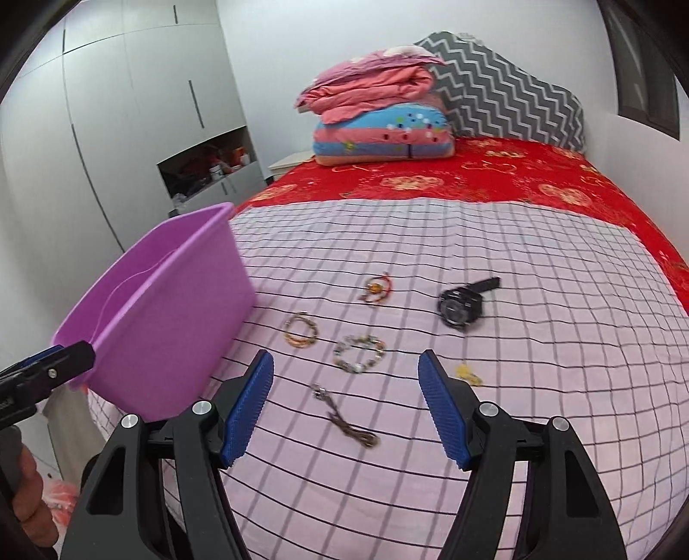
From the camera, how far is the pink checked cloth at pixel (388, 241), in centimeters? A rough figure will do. The pink checked cloth at pixel (388, 241) sits about 55 centimeters away.
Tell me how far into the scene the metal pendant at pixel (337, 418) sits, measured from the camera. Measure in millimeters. Maybe 281 millimeters.
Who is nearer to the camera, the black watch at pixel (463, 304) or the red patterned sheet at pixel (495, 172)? The black watch, I think.
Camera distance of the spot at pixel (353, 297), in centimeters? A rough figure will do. Somewhere near 44 centimeters.
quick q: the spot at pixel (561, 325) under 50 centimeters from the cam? Yes
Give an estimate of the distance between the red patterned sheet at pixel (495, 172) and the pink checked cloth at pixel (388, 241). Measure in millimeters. About 666 millimeters apart.
